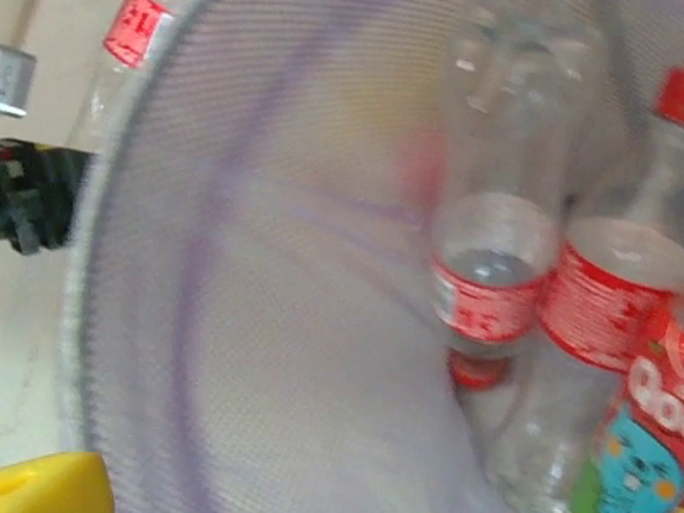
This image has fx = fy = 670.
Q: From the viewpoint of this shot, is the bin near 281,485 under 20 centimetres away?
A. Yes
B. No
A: B
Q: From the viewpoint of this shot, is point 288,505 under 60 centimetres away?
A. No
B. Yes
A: B
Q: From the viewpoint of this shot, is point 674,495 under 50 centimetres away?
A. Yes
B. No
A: A
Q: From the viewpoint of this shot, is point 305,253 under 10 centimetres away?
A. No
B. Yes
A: A
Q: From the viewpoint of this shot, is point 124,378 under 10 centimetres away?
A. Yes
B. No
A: B
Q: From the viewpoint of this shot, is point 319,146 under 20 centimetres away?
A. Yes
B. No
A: B
